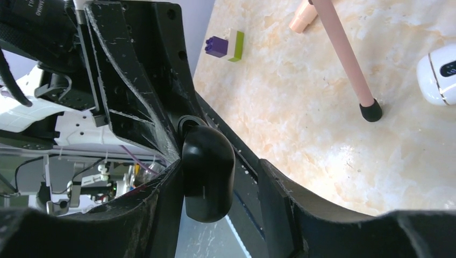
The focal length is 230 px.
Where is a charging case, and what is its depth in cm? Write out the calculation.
Pixel: (436, 67)
Edge pixels: (436, 50), (436, 104)
Size in pixels = 104 - 50 = 54 px
True size ≈ 5.0 cm
Distance from the camera = focal length × true size / size in pixels = 230 × 5.0 / 54 = 21.3 cm
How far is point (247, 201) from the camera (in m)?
0.456
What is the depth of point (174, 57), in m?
0.179
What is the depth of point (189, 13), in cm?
75.3
